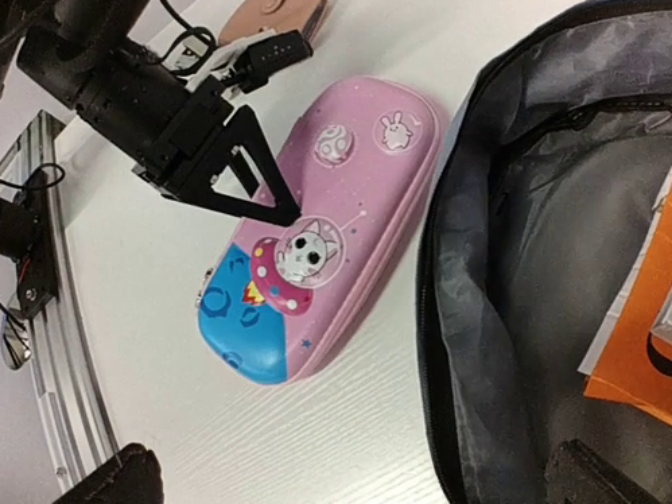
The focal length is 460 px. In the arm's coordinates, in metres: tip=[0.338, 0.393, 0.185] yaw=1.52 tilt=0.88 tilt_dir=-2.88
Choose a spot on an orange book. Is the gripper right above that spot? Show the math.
Orange book: at (641, 372)
Spot straight below the gripper: (454, 434)
Offset right in the picture ≈ 0.095 m
Offset up in the picture ≈ 0.022 m
Picture right, in the arm's axes = (cos(yaw), sin(yaw)) = (cos(1.52), sin(1.52)) = (0.051, 0.999)
Picture up, in the arm's axes = (-sin(yaw), cos(yaw)) = (-0.999, 0.051)
Move = offset right × picture right + offset up × picture up = 0.095 × (0.051, 0.999) + 0.022 × (-0.999, 0.051) = (-0.017, 0.096) m
New position = tip + move = (0.338, 0.393) + (-0.017, 0.096) = (0.321, 0.489) m
Length of the move = √((-0.017)² + 0.096²) = 0.097 m
Lined up (within 0.02 m)? 0.097 ≥ 0.02, so no
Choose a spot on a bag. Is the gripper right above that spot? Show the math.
Bag: at (570, 124)
Spot straight below the gripper: (454, 434)
Offset right in the picture ≈ 0.087 m
Offset up in the picture ≈ 0.187 m
Picture right, in the arm's axes = (cos(yaw), sin(yaw)) = (cos(1.52), sin(1.52)) = (0.051, 0.999)
Picture up, in the arm's axes = (-sin(yaw), cos(yaw)) = (-0.999, 0.051)
Move = offset right × picture right + offset up × picture up = 0.087 × (0.051, 0.999) + 0.187 × (-0.999, 0.051) = (-0.182, 0.096) m
New position = tip + move = (0.338, 0.393) + (-0.182, 0.096) = (0.156, 0.489) m
Length of the move = √((-0.182)² + 0.096²) = 0.206 m
Lined up (within 0.02 m)? 0.206 ≥ 0.02, so no
